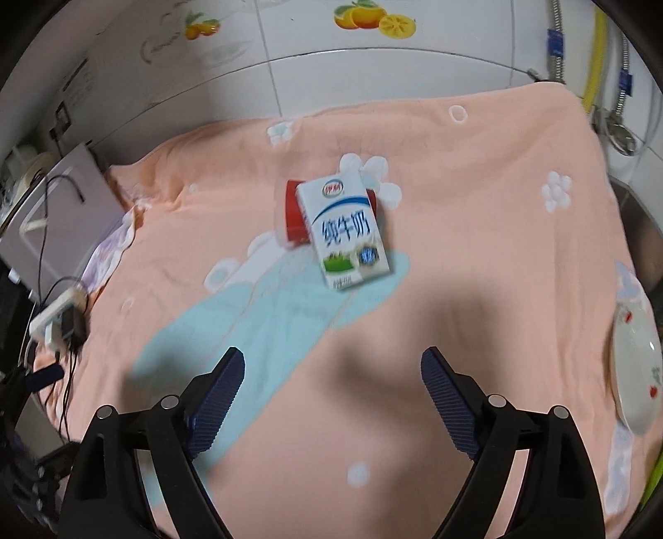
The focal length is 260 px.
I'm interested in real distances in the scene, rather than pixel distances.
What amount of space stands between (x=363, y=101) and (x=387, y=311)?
0.28 meters

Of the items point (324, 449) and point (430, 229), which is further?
point (430, 229)

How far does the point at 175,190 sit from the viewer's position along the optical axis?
1.357ft

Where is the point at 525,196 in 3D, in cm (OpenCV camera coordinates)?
(22.0, -9.7, 21.5)

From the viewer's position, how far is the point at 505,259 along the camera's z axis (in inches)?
9.25

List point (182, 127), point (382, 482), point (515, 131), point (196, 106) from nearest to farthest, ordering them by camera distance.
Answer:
point (382, 482)
point (515, 131)
point (196, 106)
point (182, 127)

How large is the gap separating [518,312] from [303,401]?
233 mm

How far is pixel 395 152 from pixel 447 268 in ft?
0.52

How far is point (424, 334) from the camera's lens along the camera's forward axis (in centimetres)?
23.1

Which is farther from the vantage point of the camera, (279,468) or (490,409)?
(279,468)

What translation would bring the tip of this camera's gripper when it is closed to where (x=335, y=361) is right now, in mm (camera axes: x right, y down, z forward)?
(3, 37, 101)

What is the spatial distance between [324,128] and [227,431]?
371mm

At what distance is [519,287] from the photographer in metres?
0.22

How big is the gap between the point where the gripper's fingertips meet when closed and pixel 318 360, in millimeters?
111

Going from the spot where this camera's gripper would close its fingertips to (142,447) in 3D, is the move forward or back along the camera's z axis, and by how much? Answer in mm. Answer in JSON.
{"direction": "back", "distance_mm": 75}

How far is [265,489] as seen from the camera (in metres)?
0.16

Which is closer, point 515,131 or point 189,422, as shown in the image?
point 189,422

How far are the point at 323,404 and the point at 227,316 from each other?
14.8 cm

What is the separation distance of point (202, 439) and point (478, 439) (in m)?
0.09

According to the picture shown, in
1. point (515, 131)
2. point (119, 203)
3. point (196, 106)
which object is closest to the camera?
point (515, 131)

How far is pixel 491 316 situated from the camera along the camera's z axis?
224 mm

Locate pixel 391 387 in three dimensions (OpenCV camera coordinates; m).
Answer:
(0.054, 0.093, 0.208)

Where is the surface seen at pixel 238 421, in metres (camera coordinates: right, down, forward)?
(-0.087, 0.131, 0.204)

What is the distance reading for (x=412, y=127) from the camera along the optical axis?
267mm

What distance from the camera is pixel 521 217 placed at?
22.2cm

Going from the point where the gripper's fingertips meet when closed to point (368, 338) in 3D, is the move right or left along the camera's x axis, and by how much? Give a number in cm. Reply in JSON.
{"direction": "right", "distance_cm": 3.5}

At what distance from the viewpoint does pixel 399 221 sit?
0.31m
